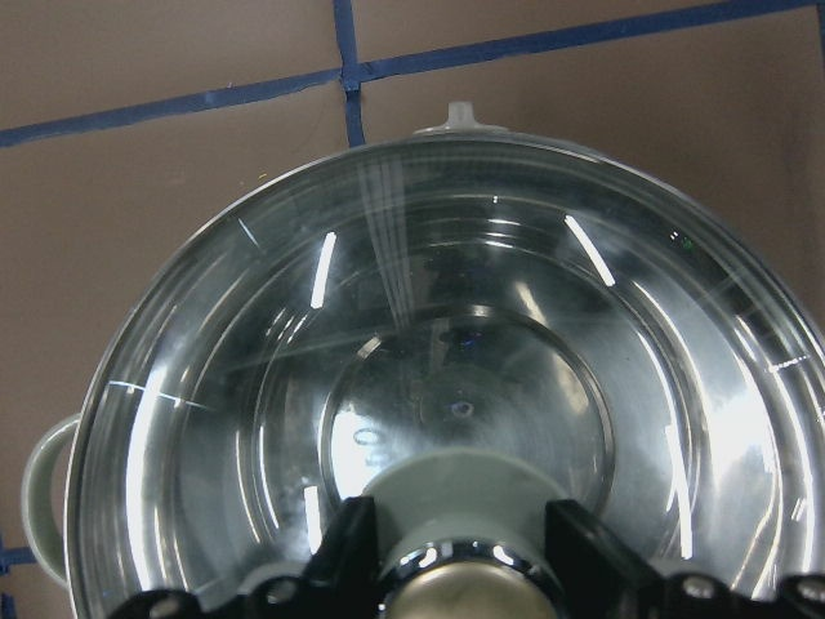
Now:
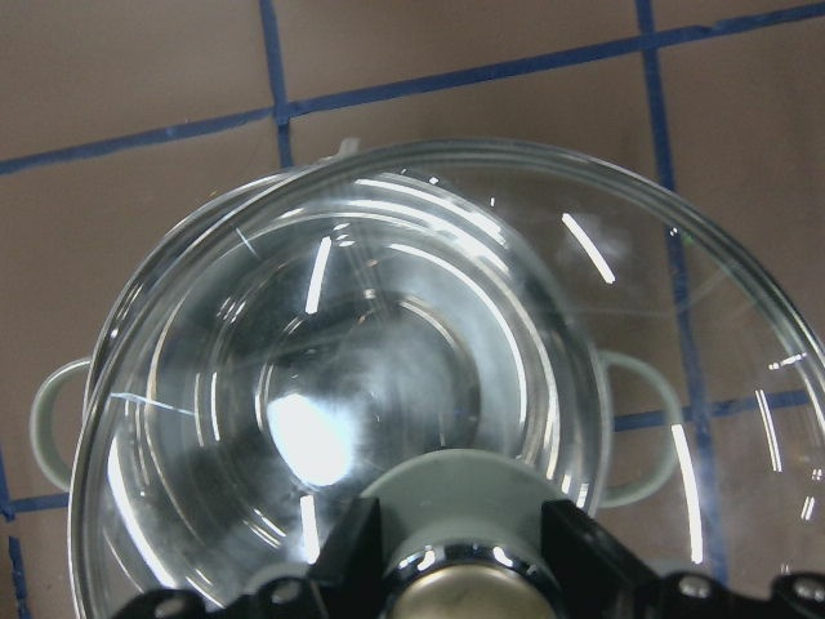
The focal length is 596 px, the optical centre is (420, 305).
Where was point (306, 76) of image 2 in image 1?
[382, 31]
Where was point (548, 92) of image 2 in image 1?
[694, 55]
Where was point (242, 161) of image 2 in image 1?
[300, 137]
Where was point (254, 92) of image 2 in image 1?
[316, 50]
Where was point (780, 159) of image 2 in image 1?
out of view
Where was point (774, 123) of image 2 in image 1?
out of view
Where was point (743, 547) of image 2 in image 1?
out of view
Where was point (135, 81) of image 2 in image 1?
[167, 35]
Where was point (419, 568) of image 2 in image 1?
moved
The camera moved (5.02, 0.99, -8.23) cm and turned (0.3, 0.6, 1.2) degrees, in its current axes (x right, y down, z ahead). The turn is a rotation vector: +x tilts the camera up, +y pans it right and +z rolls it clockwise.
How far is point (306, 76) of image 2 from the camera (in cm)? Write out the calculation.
In image 1: (382, 31)
Lens distortion: small
Without the rotation = (382, 31) rotated by (-0.3, -0.6, -1.2) degrees = (370, 35)
Shift in x = 370 - 306 = 64 px
Pixels from centre = 370 - 420 = -50 px
Depth = (focal length * move right - pixels from centre * move ahead) / shift = (596 * 5.02 - (-50) * (-8.23)) / 64 = (2991.92 - 411.5) / 64 = 2580.42 / 64 = 40.3 cm
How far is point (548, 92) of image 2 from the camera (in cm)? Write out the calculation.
In image 1: (694, 55)
Lens distortion: small
Without the rotation = (694, 55) rotated by (-0.3, -0.6, -1.2) degrees = (681, 54)
Shift in x = 681 - 548 = 133 px
Pixels from centre = 681 - 420 = 261 px
Depth = (focal length * move right - pixels from centre * move ahead) / shift = (596 * 5.02 - 261 * (-8.23)) / 133 = (2991.92 - (-2148.03)) / 133 = 5139.95 / 133 = 38.6 cm
